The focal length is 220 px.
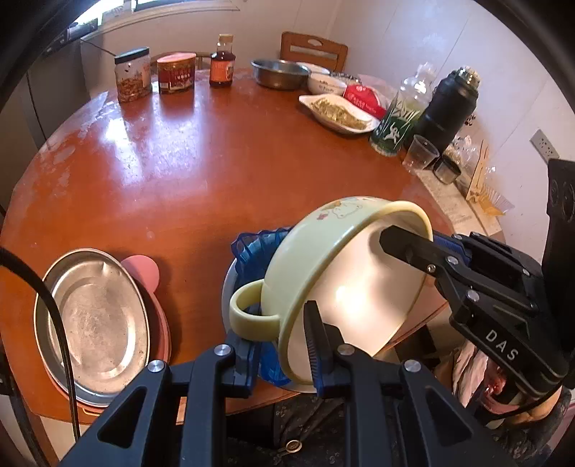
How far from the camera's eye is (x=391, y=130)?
14.01 inches

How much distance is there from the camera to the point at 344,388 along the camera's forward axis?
2.55 inches

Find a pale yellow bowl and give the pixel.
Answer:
(323, 244)

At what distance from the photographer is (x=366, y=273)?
5.86 inches

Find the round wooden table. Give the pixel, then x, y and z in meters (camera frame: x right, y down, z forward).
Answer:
(197,161), at (-0.127, -0.129, 0.284)

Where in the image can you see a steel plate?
(96, 316)

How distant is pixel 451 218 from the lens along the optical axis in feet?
1.211

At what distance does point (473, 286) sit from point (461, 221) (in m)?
0.441

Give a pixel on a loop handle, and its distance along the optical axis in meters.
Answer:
[251,316], 0.081 meters

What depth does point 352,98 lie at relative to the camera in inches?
17.27

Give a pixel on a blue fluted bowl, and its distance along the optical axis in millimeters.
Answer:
[251, 251], 160 millimeters

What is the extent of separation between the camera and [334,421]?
0.277 meters

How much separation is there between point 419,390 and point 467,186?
673mm

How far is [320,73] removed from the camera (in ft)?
1.574

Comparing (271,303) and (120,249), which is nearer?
(271,303)

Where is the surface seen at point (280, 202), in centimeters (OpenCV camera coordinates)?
(-0.7, -6.2, 27.7)

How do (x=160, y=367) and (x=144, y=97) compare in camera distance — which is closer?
(x=160, y=367)

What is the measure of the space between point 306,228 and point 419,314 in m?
0.240

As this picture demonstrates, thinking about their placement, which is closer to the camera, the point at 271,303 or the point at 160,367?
the point at 160,367

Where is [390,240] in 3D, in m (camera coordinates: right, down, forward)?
(0.064, -0.006, 0.125)

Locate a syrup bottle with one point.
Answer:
[222, 64]

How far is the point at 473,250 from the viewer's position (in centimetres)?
10.9

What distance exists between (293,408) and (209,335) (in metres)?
0.229
